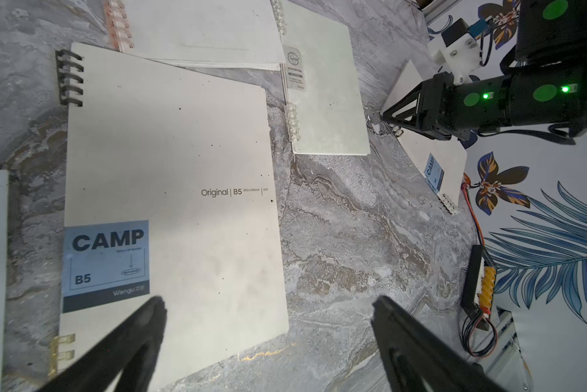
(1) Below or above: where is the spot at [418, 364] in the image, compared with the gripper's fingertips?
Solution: The spot at [418, 364] appears below the gripper's fingertips in the image.
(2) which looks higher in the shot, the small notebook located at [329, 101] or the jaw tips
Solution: In the shot, the small notebook located at [329, 101] appears higher than the jaw tips.
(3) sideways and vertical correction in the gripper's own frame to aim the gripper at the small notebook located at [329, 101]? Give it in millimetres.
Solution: It's 87 mm right and 45 mm up in the gripper's frame.
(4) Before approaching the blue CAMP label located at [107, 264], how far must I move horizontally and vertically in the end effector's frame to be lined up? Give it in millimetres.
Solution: You'd move 129 mm left and 42 mm down.
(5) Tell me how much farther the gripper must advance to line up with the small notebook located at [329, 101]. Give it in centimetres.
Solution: Something like 28.6 cm.
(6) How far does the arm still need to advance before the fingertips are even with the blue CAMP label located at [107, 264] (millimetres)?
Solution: About 66 mm.
